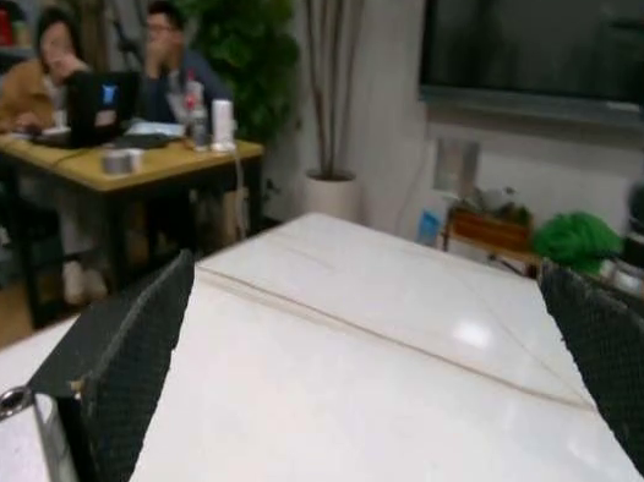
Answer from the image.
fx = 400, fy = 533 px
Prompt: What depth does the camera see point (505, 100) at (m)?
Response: 2.03 metres

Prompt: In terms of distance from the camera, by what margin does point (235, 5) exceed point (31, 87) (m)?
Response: 0.63 metres

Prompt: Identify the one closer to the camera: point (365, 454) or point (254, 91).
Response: point (365, 454)

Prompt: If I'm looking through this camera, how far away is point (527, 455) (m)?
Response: 0.41 metres

